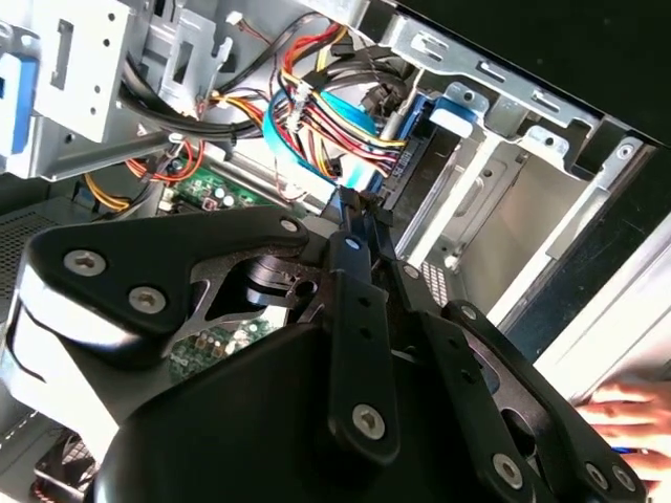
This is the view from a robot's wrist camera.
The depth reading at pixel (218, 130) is 282 mm.
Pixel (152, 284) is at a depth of 74 mm.
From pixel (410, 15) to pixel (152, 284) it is 128 mm.
